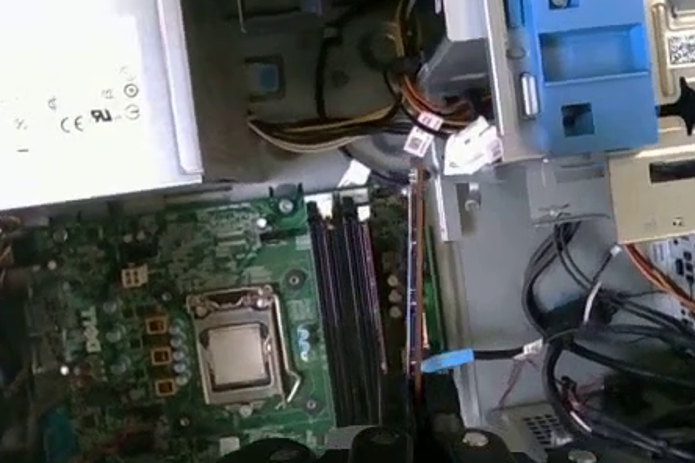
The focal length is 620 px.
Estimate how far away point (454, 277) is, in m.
0.381
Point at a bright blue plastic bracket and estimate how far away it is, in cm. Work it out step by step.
Pixel: (578, 30)
Endpoints: (512, 39), (645, 25)
Apparent size = sqrt((645 - 512)^2 + (39 - 25)^2) = 134 px
Physical size ≈ 4.5 cm
Depth = focal length * physical size / apparent size = 620 * 4.5 / 134 = 20.8 cm
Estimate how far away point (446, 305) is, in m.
0.378
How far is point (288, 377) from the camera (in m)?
0.363
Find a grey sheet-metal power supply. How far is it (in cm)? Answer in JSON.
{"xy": [24, 107], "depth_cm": 21.4}
